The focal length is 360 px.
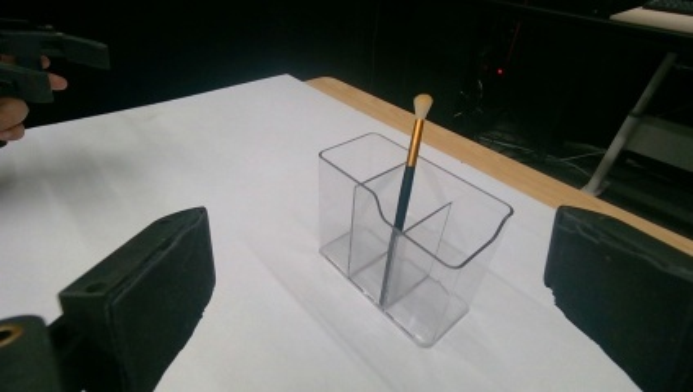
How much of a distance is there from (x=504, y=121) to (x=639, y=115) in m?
0.790

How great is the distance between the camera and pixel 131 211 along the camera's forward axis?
1.159 feet

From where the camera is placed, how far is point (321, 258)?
1.042 ft

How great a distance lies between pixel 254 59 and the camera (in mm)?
1330

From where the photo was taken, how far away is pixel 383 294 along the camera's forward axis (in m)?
0.264

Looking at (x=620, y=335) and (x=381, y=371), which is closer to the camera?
(x=620, y=335)

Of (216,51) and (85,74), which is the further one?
(216,51)

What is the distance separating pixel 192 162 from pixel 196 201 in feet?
0.261

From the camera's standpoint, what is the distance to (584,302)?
7.5 centimetres

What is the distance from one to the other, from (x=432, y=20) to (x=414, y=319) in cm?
153.7

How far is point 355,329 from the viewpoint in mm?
263

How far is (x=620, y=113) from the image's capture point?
1.736 m

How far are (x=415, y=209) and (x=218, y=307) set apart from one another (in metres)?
0.173

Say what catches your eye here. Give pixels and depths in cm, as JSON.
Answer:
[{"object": "dark-handled brush", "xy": [406, 185], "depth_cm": 26.4}]

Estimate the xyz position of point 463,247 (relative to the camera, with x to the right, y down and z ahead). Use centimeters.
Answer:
(8.7, 3.8, 26.4)

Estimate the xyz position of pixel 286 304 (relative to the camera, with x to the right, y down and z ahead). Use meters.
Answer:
(-0.046, 0.085, 0.277)

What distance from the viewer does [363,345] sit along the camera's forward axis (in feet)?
0.832
